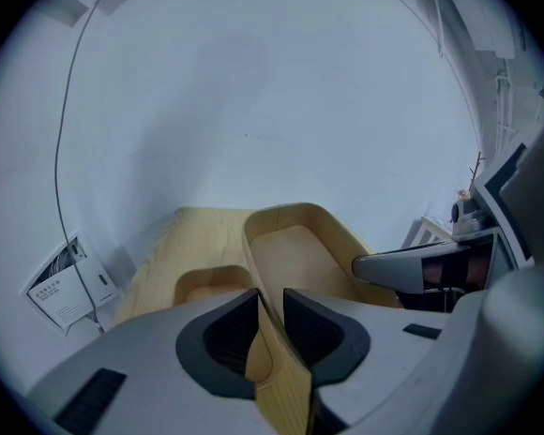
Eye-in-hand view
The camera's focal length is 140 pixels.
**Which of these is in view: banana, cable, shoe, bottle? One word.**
Cable

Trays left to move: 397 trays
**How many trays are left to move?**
397 trays

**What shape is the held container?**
It is a rectangle with rounded corners.

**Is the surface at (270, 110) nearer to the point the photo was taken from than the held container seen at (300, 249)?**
no

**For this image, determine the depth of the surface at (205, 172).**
0.396 m

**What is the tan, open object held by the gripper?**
It is a tray-like container.

